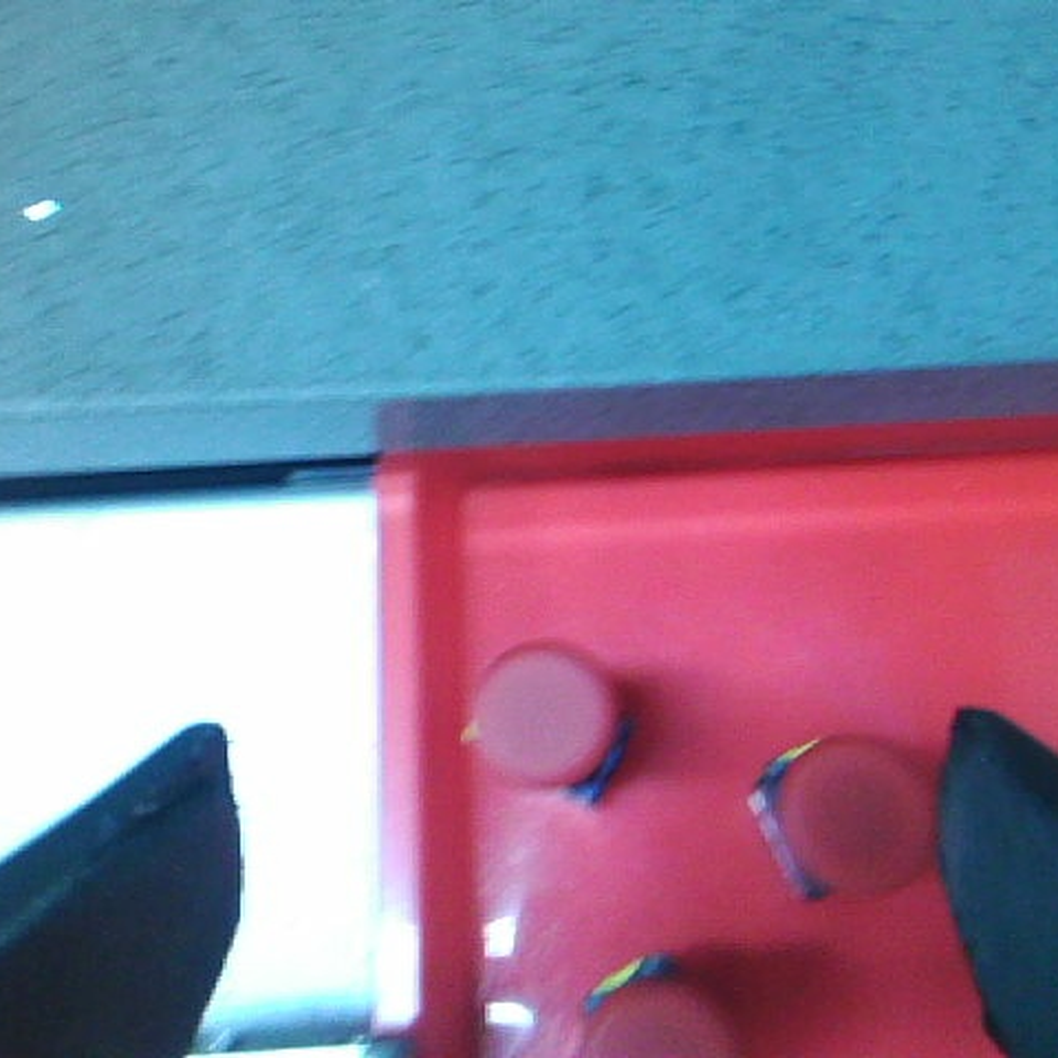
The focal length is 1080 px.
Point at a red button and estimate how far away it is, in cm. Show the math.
Position in the image: (545, 706)
Edge pixels: (474, 715), (616, 715)
Apparent span = 616 - 474 = 142 px
Real span ≈ 3.6 cm
Depth = focal length × real span / apparent span = 1080 × 3.6 / 142 = 27.4 cm
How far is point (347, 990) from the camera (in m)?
0.33
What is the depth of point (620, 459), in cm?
35.3
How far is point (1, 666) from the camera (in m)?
0.36
